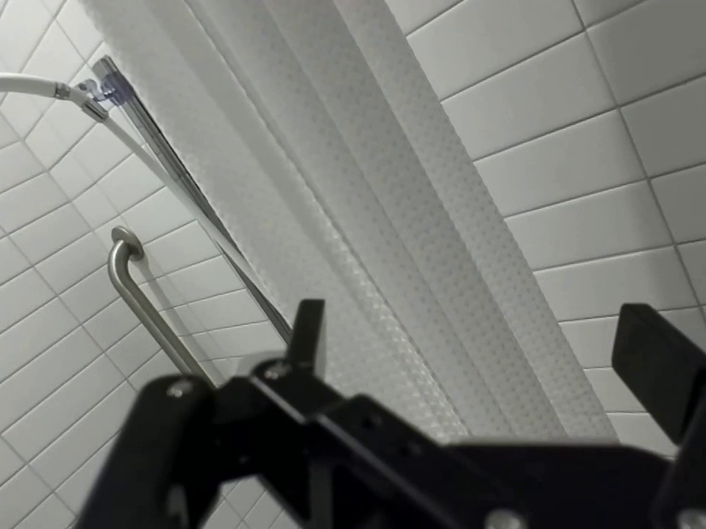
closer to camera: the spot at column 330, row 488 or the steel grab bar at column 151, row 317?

The closer one is the spot at column 330, row 488.

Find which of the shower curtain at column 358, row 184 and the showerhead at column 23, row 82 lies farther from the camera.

The showerhead is further.

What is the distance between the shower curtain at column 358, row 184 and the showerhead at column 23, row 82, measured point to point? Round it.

I get 60cm.

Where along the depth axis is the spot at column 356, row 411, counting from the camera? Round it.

Its depth is about 9cm.

